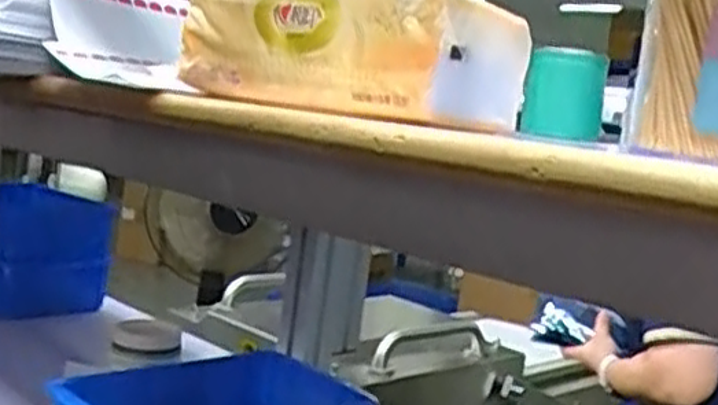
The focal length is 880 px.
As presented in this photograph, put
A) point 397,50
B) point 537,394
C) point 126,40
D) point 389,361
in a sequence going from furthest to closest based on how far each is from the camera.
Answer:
point 537,394 → point 389,361 → point 126,40 → point 397,50

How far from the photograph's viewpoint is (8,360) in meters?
0.933

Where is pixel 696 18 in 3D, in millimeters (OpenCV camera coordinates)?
(104, -57, 269)

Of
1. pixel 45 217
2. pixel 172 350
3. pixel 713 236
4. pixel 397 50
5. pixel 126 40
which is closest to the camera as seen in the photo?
pixel 713 236

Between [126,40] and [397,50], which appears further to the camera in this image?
[126,40]

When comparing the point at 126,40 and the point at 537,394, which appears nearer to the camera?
the point at 126,40

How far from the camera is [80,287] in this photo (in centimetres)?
99.8

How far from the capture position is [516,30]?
1.274 feet

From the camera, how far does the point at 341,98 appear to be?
35.4 cm

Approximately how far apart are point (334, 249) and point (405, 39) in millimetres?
493

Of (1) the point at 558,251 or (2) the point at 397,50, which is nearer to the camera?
(1) the point at 558,251

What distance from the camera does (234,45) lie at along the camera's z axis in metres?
0.376

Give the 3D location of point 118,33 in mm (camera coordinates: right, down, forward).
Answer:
(-163, -114, 600)

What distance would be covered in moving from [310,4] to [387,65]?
0.044 meters

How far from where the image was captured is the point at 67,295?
3.284ft

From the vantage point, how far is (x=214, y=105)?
1.228 ft

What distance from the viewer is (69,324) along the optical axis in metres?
0.959

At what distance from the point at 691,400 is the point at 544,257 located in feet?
3.159

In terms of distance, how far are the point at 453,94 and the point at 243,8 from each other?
3.85 inches

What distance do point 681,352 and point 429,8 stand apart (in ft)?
3.120

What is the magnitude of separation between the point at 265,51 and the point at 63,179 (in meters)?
1.786

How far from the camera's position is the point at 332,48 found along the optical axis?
1.162ft

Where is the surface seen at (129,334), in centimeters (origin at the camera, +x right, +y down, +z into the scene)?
(-17.8, 10.2, 69.0)
